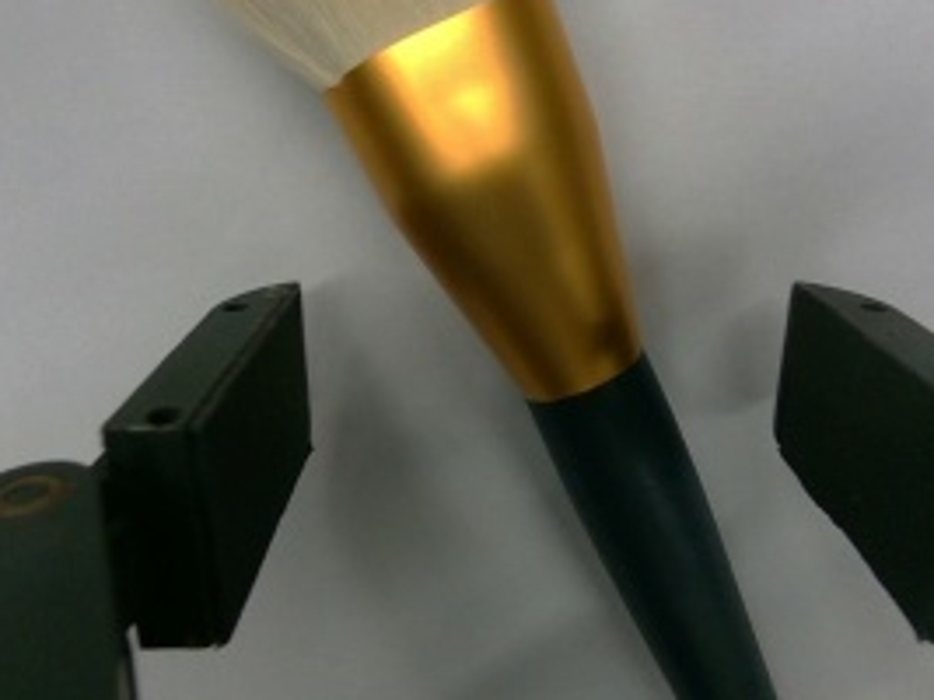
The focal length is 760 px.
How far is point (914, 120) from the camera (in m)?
0.11
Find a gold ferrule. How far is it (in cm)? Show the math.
Position in the image: (463, 106)
Edge pixels: (428, 28), (603, 378)
Span in the image = sqrt((603 - 428)^2 + (378 - 28)^2) = 391 px
True span ≈ 4.3 cm
Depth = focal length * true span / span in the image = 760 * 4.3 / 391 = 8.4 cm
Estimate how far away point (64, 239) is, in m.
0.11
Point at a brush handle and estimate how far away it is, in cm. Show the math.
Position in the image: (610, 428)
Edge pixels: (609, 569), (716, 524)
Span in the image = sqrt((716 - 609)^2 + (569 - 524)^2) = 116 px
True span ≈ 1.4 cm
Depth = focal length * true span / span in the image = 760 * 1.4 / 116 = 9.2 cm
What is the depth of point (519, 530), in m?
0.12
